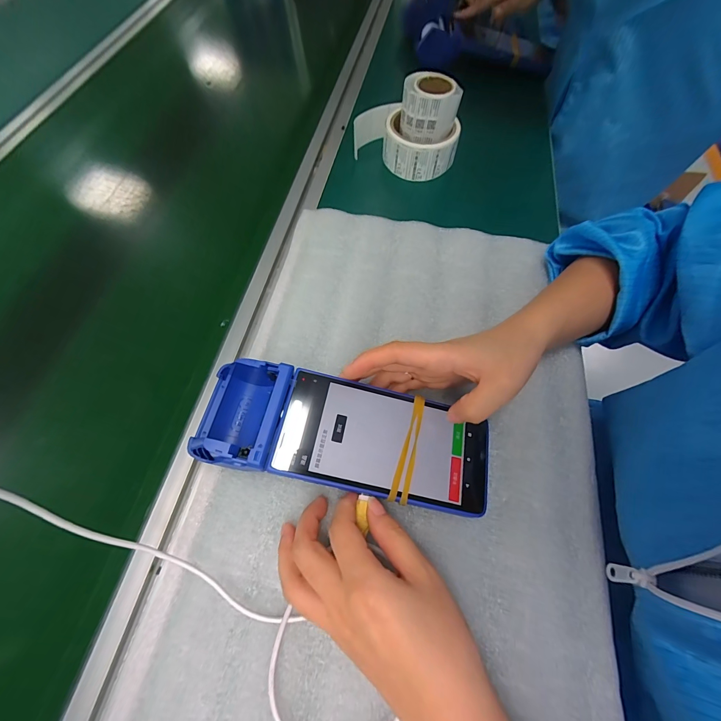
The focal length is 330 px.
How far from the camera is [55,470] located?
0.738 meters

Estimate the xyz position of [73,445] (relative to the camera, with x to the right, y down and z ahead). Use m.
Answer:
(-0.667, 0.198, 0.771)

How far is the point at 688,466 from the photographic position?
0.209 metres

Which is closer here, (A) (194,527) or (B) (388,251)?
(A) (194,527)

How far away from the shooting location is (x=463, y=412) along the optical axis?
0.777 ft

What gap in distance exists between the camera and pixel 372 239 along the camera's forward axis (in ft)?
1.236

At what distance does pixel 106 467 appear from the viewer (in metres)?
0.810

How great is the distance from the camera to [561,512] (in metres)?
0.259

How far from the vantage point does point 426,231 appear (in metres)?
0.384

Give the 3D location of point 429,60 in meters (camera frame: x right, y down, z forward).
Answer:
(0.115, -0.499, 0.551)

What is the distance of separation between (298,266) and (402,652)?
0.331m

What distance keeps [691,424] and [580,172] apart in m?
0.463

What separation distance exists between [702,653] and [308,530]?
0.213m

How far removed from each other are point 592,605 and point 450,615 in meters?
0.132

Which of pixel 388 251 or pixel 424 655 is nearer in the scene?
pixel 424 655

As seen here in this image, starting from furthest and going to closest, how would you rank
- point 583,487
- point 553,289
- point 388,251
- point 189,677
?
point 388,251 → point 553,289 → point 583,487 → point 189,677

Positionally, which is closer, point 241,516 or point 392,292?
point 241,516

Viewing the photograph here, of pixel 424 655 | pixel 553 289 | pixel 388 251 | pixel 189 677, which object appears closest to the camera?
pixel 424 655

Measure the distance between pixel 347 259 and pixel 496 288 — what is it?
0.164m

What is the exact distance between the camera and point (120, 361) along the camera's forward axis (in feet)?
2.892

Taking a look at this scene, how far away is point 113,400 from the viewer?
84.6cm

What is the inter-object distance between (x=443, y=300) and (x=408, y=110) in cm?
24.2

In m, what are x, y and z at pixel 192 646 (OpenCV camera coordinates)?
(-0.111, 0.189, 0.219)
